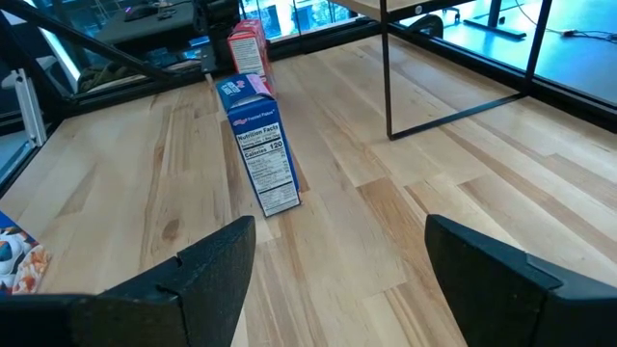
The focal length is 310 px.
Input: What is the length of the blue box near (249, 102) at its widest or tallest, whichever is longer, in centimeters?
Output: approximately 13.6 cm
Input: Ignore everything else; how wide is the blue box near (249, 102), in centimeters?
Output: approximately 3.9 cm
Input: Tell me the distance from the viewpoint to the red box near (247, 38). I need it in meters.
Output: approximately 0.433 m
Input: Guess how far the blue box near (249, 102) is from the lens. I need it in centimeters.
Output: approximately 24.8 cm
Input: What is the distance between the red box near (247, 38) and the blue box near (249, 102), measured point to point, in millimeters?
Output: approximately 232 mm
